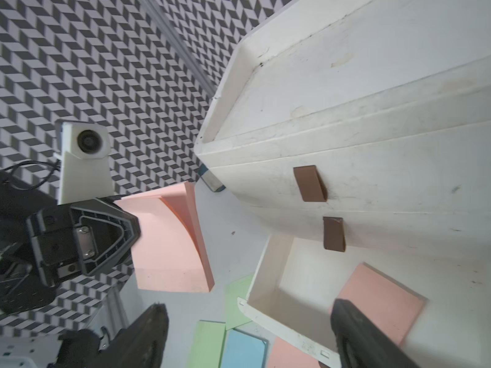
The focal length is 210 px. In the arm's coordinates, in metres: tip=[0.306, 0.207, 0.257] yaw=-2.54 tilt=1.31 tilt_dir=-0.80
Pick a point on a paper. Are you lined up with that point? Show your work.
Paper: pixel (209, 335)
Spot straight below the gripper: below the image
Gap right in the image ≈ -0.217 m
Gap up in the image ≈ 0.063 m
Image right, in the arm's axes = (cos(yaw), sin(yaw)) = (cos(-2.54), sin(-2.54)) = (-0.824, -0.566)
Image up, in the arm's axes = (-sin(yaw), cos(yaw)) = (0.566, -0.824)
Move = gap right · image right + gap up · image up = -0.217 · (-0.824, -0.566) + 0.063 · (0.566, -0.824) = (0.214, 0.071) m
Goal = tip + move = (0.306, 0.207) + (0.214, 0.071) = (0.520, 0.278) m
Length of the move = √(0.214² + 0.071²) = 0.225 m
Lined up (within 0.02 m)? 0.225 ≥ 0.02, so no
